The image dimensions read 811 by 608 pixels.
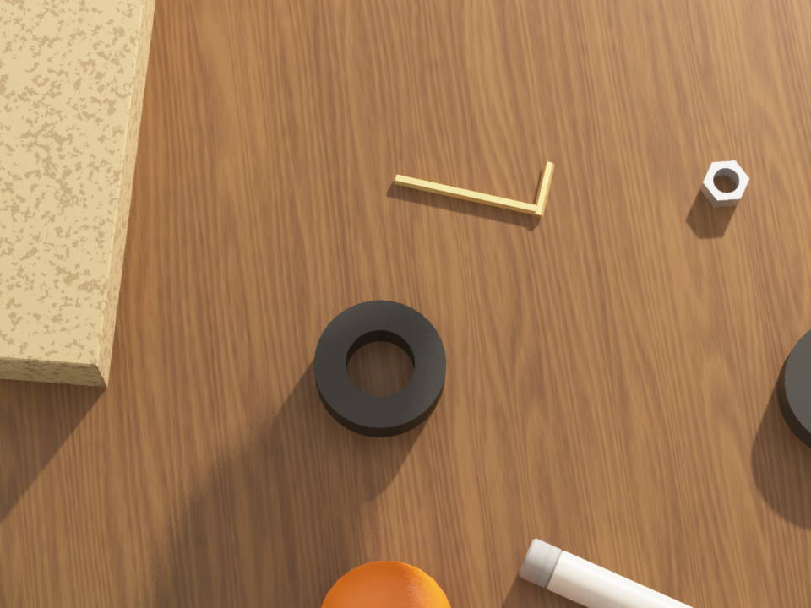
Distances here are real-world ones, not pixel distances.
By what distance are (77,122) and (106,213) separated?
0.156ft

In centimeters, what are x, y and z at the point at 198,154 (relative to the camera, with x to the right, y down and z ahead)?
(-10.0, -7.2, 103.3)

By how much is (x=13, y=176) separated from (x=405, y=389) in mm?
206

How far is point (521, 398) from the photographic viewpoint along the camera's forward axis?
99.9cm

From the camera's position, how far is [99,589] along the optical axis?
0.971 m

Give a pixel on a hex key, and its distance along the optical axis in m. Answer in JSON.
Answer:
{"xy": [486, 198], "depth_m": 1.023}

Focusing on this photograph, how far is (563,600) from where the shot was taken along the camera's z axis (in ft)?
3.188

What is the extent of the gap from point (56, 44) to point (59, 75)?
0.016 meters

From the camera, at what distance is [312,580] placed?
0.973 m

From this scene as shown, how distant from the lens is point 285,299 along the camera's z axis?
3.320 ft

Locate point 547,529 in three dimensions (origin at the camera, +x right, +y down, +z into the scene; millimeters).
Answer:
(65, 104, 981)

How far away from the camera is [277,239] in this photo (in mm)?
1021

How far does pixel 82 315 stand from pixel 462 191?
0.191m

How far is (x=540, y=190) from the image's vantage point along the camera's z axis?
1025 millimetres

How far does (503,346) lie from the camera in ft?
3.302
